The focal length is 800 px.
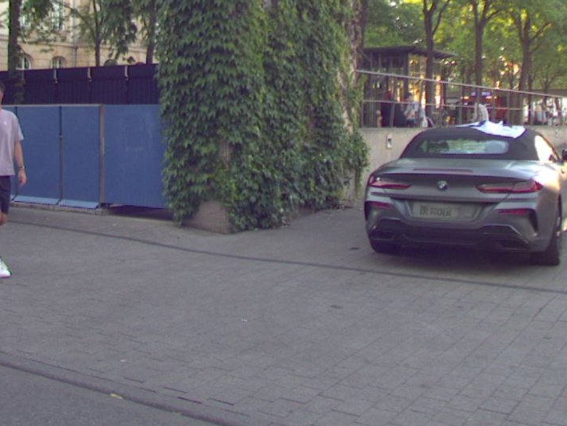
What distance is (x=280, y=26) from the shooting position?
10921mm

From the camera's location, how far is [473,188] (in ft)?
26.0

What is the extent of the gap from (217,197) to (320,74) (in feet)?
9.50

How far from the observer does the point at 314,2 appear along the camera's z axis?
11.9 meters

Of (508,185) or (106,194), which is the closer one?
(508,185)

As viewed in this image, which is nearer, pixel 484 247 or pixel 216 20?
pixel 484 247

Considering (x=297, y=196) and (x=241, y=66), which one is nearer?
(x=241, y=66)

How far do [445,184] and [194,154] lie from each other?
3.59m

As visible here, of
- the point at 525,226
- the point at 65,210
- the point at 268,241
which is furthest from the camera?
the point at 65,210

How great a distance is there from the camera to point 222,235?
10.3 metres

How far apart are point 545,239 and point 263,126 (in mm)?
4046

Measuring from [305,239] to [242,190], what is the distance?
38.8 inches

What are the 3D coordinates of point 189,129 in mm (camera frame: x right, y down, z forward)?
(-1217, -1036, 10249)

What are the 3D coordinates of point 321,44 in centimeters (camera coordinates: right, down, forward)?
(56, -248, 1213)

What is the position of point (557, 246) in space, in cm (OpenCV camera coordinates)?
(252, 27, 798)

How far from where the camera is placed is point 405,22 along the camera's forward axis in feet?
160

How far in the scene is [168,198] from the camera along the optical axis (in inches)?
425

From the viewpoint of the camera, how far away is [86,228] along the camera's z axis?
34.0 feet

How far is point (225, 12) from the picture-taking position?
985 cm

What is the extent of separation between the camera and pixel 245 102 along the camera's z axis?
1016cm

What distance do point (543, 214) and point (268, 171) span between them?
12.5ft

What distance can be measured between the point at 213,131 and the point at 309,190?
2237 mm

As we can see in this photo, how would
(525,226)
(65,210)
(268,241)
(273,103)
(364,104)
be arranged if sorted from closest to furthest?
1. (525,226)
2. (268,241)
3. (273,103)
4. (65,210)
5. (364,104)
